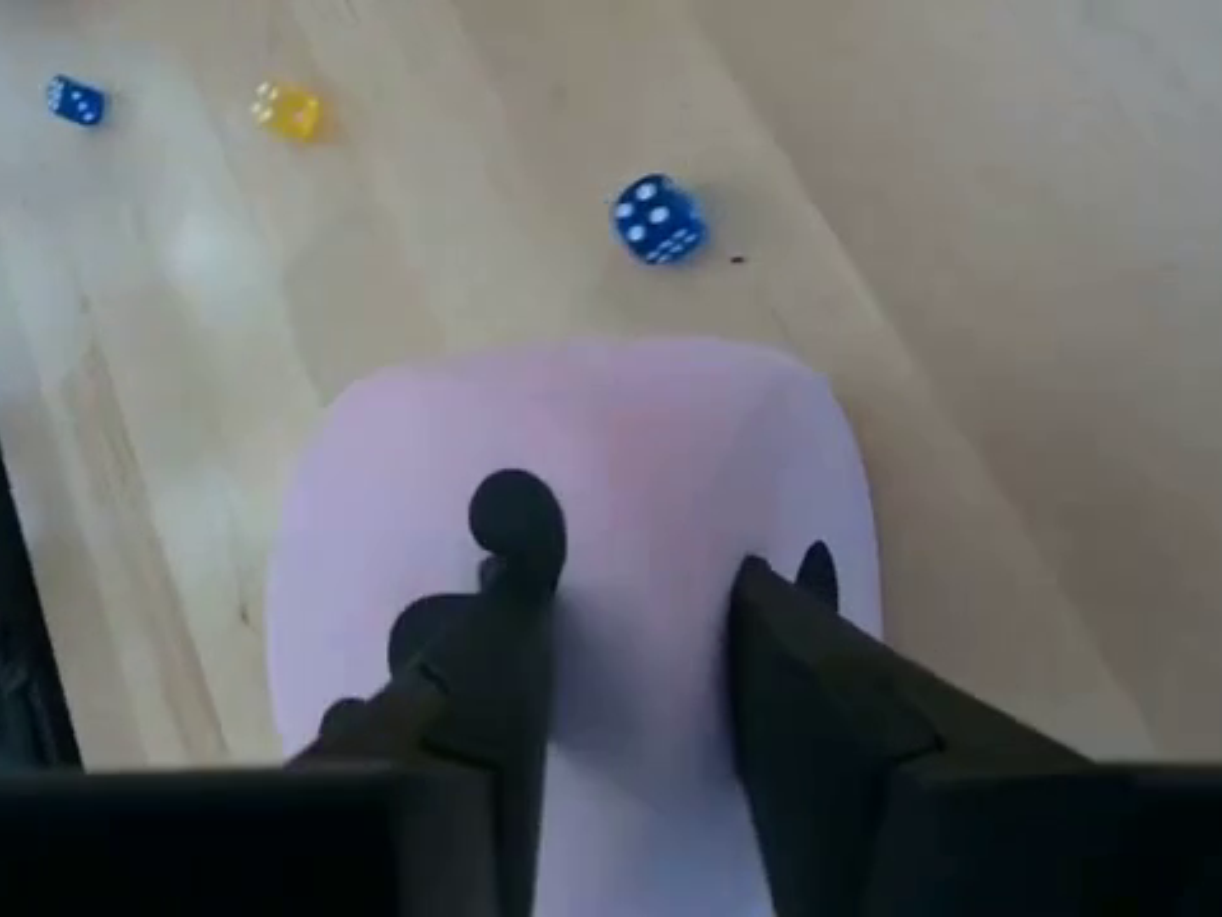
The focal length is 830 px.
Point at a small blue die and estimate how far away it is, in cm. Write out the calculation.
Pixel: (660, 227)
Opposite edges: (630, 187), (686, 254)
Size in pixels = √((686 − 630)² + (254 − 187)²) = 87 px
Real size ≈ 1.7 cm
Depth = focal length × real size ÷ size in pixels = 830 × 1.7 ÷ 87 = 16.2 cm
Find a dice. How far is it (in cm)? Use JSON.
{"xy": [288, 105], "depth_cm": 22.5}
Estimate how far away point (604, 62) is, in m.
0.177
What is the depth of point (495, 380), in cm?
10.7
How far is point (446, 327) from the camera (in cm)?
20.1
